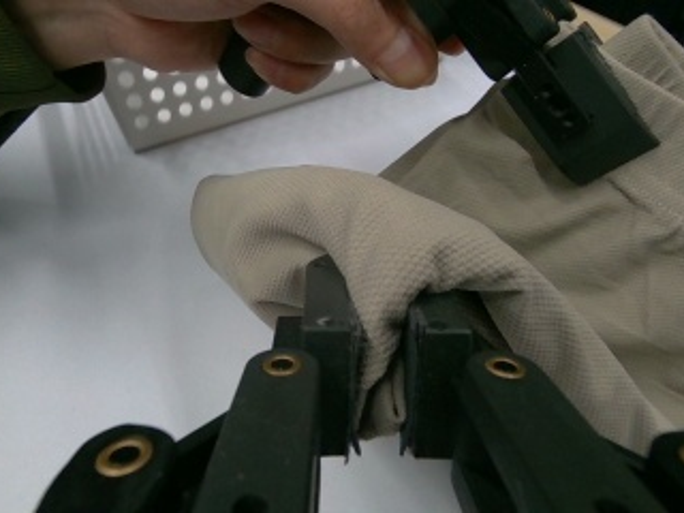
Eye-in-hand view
**Could you estimate how far the cloth at pixel x=381, y=242 is from the camera in centimetres? Use a full sentence.**
The scene depth at the cloth at pixel x=381, y=242 is 8.3 centimeters.

**how far is it the cloth at pixel x=381, y=242 to pixel x=642, y=328
I need it in centimetres. Use a full sentence.**
The vector from the cloth at pixel x=381, y=242 to pixel x=642, y=328 has a length of 7.7 centimeters.

**For the log: distance between pixel x=234, y=298 and pixel x=201, y=58 in centimetres? Tell me briefly.**
Going straight from pixel x=234, y=298 to pixel x=201, y=58 covers 11.7 centimeters.

**For pixel x=234, y=298 and pixel x=201, y=58, which is farther from the camera? Use a full sentence.**
Comparing pixel x=201, y=58 and pixel x=234, y=298, the more distant object is pixel x=234, y=298.

**Report the point-to-point distance between pixel x=236, y=372 and pixel x=148, y=54. I need it in centimetres. Tell me briefly.**
Pixel x=236, y=372 and pixel x=148, y=54 are 14.0 centimeters apart.

**How far from the camera would you say pixel x=524, y=387 is in centimetres? Use a full sentence.**
From where the picture was taken, pixel x=524, y=387 is about 6.4 centimeters away.

**distance from camera to pixel x=216, y=283 in centimetres? Tell me briefly.**
By my estimate, pixel x=216, y=283 is 24.7 centimeters from the camera.

